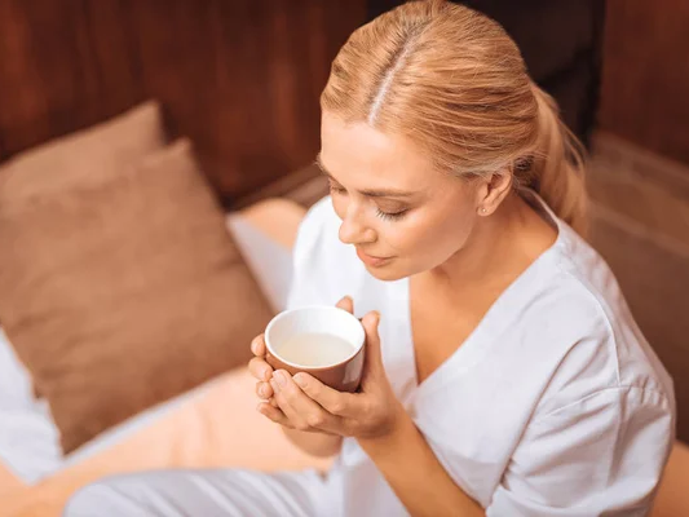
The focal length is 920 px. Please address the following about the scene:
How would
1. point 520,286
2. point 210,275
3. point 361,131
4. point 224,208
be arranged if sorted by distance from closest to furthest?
point 361,131 < point 520,286 < point 210,275 < point 224,208

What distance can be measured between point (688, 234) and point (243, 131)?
1.26 metres

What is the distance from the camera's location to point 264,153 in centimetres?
217

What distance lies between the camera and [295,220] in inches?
78.2

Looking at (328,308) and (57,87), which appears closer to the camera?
(328,308)

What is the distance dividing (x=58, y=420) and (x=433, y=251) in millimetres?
809

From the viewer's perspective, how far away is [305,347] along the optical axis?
3.03ft

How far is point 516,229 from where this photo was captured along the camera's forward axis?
42.9 inches

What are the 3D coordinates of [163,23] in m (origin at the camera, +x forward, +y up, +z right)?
(1.88, 0.48, -0.37)

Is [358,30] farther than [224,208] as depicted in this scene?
No

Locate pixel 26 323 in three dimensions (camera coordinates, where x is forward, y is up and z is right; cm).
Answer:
(153, -11, -53)

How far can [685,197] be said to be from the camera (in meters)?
2.63

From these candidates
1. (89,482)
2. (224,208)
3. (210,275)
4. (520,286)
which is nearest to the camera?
(520,286)

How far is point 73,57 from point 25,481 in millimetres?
803

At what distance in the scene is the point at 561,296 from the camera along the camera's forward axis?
1034mm

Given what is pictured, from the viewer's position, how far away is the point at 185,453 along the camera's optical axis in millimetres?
1476

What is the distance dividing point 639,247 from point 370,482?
60.0 inches

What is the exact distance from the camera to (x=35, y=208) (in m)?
1.57

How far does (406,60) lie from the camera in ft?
2.96

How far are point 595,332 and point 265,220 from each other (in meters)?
1.09

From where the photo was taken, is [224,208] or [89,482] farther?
[224,208]

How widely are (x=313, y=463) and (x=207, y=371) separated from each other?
27cm

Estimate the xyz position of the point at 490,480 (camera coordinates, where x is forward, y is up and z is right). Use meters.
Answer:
(1.08, -0.26, 0.17)
